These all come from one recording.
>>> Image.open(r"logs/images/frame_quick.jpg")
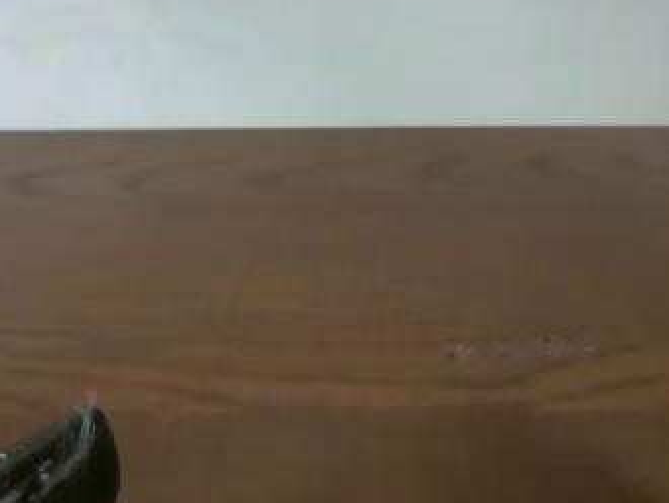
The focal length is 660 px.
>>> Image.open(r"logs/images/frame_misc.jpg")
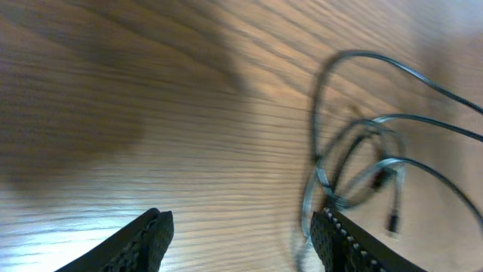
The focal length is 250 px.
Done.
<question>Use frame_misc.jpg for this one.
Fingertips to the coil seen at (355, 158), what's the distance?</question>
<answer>I estimate 7.0 inches.</answer>
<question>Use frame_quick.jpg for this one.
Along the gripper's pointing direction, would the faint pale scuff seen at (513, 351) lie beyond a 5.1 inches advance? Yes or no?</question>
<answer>Yes.</answer>
